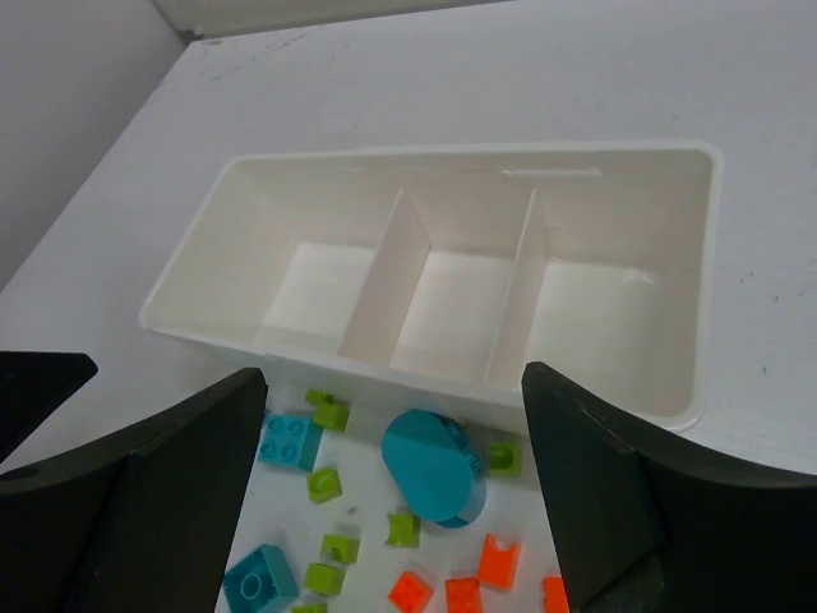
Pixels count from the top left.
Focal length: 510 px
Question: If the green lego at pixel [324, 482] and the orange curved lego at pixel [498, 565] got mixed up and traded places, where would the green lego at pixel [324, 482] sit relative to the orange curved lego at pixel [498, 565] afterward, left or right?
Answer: right

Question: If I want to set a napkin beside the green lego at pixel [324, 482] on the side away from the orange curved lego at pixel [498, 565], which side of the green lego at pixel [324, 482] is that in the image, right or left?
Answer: left

